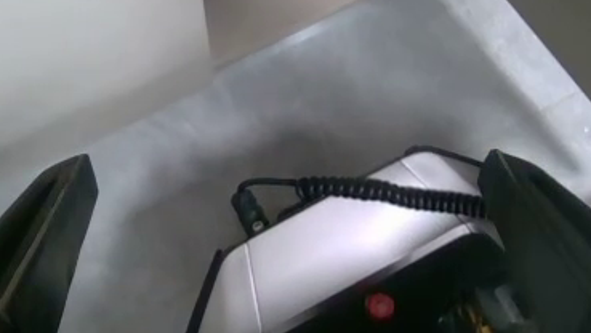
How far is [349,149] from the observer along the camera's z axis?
77.2cm

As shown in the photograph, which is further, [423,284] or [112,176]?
[112,176]

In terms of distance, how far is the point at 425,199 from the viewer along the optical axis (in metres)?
0.516

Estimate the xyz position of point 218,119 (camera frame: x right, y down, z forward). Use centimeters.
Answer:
(-11.1, -6.7, 74.5)

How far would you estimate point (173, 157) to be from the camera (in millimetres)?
728

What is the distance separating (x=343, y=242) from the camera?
1.678 feet

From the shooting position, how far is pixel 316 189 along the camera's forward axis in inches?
20.20

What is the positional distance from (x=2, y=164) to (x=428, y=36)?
0.608 m

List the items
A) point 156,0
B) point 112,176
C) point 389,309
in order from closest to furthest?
point 156,0, point 389,309, point 112,176

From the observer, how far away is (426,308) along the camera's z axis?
528mm

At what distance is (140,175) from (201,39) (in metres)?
0.307

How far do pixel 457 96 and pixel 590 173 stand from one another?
23.3 cm

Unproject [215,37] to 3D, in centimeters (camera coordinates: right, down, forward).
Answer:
(-9.1, -14.4, 59.0)

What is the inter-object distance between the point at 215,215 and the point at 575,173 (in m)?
0.542

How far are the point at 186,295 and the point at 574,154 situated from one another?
0.612m

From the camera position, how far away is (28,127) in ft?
1.484

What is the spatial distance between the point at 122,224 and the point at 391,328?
1.296 feet

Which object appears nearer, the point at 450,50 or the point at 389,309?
the point at 389,309

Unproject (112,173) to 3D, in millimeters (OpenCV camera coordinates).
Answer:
(-255, 10, 711)

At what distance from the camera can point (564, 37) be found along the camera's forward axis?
617 mm

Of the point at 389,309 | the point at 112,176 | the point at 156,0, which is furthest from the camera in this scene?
the point at 112,176

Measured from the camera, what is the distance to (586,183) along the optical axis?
813 mm

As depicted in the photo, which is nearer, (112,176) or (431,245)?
(431,245)
